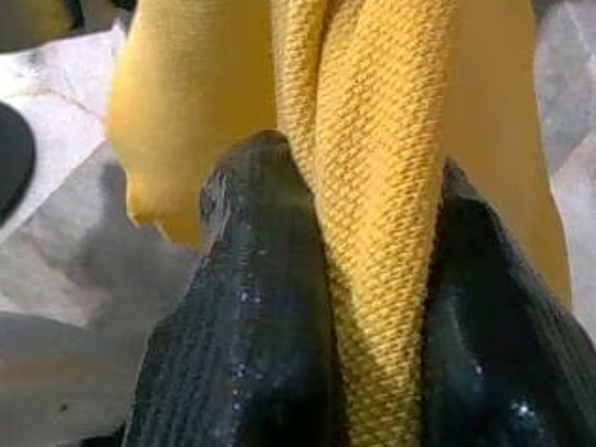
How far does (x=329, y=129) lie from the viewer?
6.8 centimetres

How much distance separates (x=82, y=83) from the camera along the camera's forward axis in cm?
127.1

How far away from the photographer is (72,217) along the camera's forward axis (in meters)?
1.148

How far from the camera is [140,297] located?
42.06 inches

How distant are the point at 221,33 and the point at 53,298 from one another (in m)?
1.036

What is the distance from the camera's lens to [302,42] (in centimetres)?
7.1

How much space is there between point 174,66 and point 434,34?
7.3 cm

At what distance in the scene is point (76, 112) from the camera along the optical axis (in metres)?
1.244

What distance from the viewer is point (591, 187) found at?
1033 mm

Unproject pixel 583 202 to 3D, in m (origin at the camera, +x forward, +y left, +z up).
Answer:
(1.025, -0.380, 0.029)

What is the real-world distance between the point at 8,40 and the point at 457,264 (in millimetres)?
249

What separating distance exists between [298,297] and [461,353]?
0.013 metres

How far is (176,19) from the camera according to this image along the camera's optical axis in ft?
0.394

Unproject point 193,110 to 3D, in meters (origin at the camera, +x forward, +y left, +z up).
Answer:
(0.137, 0.019, 0.021)

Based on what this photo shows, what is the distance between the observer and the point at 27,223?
115.6 cm

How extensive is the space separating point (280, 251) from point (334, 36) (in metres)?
0.021

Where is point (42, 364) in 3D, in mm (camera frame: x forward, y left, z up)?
(484, 159, -87)
